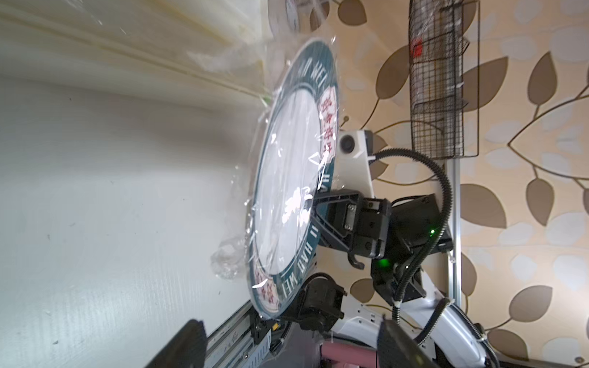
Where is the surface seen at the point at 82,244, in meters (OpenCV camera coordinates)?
(-0.191, 0.051, 0.215)

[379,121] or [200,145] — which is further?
[379,121]

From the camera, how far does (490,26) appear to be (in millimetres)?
612

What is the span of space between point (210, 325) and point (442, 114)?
0.684 meters

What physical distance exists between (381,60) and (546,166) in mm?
477

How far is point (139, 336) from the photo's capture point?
0.842 feet

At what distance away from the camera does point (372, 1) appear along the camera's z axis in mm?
713

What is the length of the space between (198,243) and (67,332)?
15.6 cm

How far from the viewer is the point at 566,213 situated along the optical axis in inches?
22.79

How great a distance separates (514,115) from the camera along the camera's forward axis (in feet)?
1.984

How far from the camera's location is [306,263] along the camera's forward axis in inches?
9.48

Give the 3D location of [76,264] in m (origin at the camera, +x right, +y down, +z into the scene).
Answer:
(-0.193, 0.067, 0.211)

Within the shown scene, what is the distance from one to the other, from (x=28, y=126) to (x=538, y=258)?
0.938 metres

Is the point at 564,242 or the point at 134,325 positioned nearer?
the point at 134,325

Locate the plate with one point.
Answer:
[292, 181]

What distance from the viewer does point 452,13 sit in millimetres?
595

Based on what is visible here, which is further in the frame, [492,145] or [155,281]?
[492,145]

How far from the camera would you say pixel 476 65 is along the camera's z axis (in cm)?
62.7
